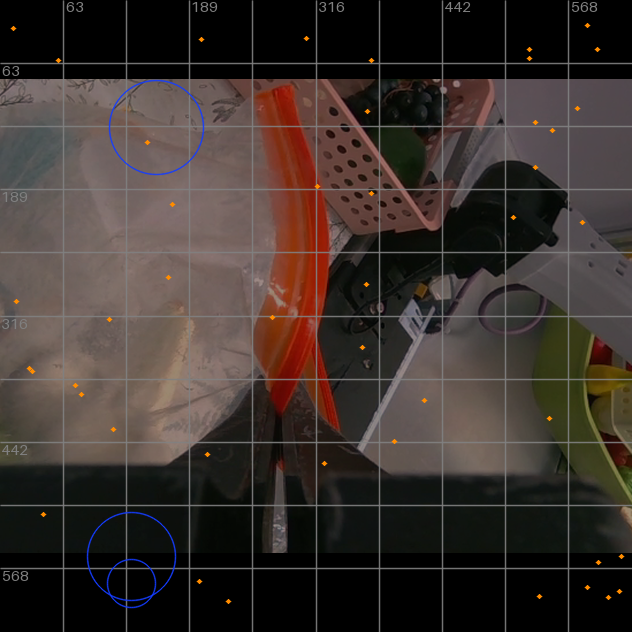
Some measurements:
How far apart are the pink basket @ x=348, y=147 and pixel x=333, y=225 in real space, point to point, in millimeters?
91 millimeters

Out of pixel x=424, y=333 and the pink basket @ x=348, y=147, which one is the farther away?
Pixel x=424, y=333

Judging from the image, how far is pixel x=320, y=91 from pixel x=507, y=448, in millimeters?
512 millimeters

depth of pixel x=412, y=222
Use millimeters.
417 millimeters

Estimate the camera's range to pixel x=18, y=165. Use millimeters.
278 millimeters

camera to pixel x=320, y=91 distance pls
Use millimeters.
348 millimeters

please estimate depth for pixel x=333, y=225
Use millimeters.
457 millimeters

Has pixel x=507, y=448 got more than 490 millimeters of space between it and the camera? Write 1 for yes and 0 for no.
1

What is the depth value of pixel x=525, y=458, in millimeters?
689 millimeters

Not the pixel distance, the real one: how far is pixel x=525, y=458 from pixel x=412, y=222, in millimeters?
436 millimeters

